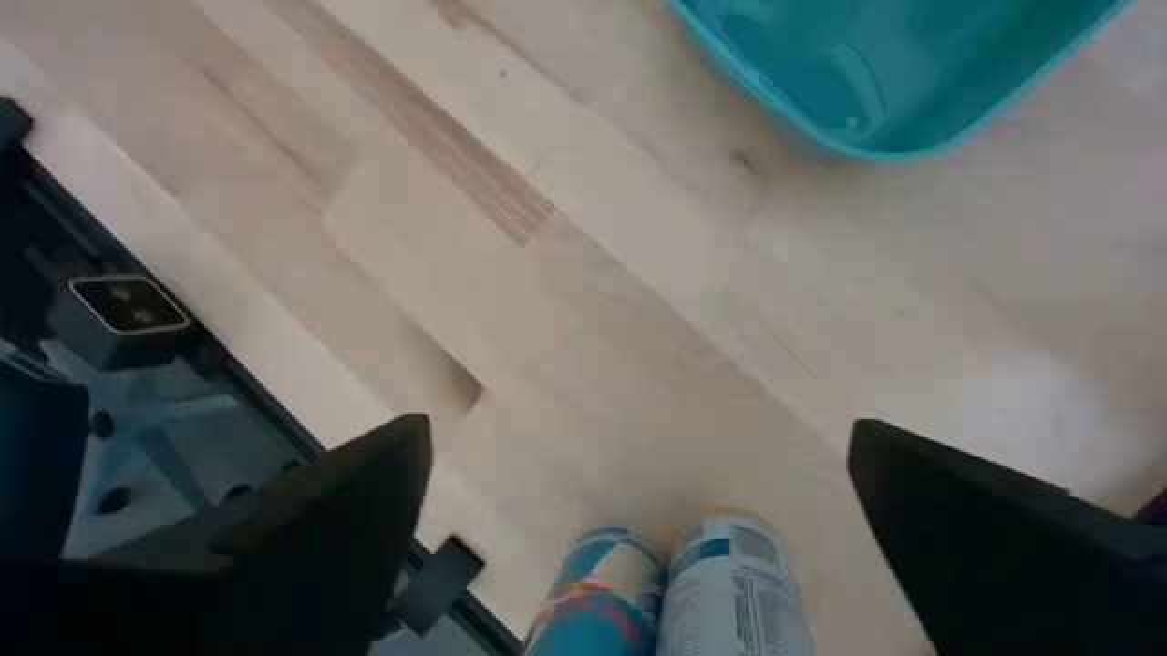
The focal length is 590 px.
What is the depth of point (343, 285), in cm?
31.9
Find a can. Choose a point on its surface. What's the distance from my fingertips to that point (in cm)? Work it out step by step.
Where the fingertips would meet: at (642, 432), depth ≈ 10.9 cm
Can: at (732, 613), depth ≈ 19.5 cm
Forward = object depth - fingertip depth = 19.5 - 10.9 = 8.6 cm
Right of the fingertips ≈ 3.8 cm
Down from the fingertips ≈ 7.4 cm
Distance = √(forward² + right² + down²) = √(8.6² + 3.8² + 7.4²) = 12.0 cm
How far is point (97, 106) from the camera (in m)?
0.34
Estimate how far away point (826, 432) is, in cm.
27.1
